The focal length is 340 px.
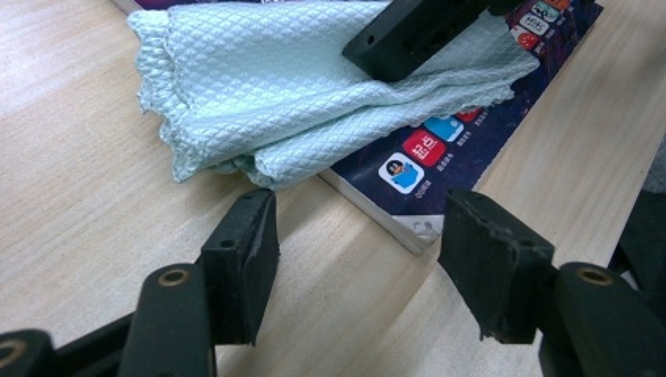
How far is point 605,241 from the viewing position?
12.8 centimetres

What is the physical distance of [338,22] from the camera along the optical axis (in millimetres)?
110

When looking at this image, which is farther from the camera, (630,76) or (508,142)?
(630,76)

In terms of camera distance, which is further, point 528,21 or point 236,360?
point 528,21

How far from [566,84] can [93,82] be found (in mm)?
207

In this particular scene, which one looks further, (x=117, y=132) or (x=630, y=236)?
(x=630, y=236)

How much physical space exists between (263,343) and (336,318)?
0.074 feet

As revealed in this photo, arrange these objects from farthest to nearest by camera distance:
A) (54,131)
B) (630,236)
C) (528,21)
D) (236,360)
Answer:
(630,236), (528,21), (54,131), (236,360)

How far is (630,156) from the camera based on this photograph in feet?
0.492

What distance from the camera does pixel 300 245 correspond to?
0.111 metres

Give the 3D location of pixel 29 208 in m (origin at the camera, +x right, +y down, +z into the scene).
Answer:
(-0.094, 0.006, 0.104)

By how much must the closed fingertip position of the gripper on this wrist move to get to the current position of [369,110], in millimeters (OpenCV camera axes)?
(3, -33, 0)

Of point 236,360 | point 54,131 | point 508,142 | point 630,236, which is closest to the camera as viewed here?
point 236,360

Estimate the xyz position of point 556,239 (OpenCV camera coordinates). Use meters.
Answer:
(0.083, 0.019, 0.125)

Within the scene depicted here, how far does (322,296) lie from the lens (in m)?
0.105

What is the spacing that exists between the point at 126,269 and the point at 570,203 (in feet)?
0.524

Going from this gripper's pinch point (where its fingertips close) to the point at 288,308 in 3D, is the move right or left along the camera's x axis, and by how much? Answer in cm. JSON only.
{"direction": "left", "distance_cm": 2.3}

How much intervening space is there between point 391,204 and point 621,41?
0.597 feet

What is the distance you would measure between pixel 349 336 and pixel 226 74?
0.288 ft

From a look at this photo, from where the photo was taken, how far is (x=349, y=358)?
98 mm

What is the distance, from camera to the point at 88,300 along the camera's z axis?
95mm

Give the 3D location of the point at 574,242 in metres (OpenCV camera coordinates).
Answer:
(0.090, 0.020, 0.126)

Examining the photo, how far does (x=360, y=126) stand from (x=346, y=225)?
0.110 feet

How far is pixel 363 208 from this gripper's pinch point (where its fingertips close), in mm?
1

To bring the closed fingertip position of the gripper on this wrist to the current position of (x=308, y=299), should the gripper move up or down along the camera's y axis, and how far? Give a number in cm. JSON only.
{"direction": "down", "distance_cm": 2.6}

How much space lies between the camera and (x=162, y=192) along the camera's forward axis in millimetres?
112

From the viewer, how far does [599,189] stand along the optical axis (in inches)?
5.47
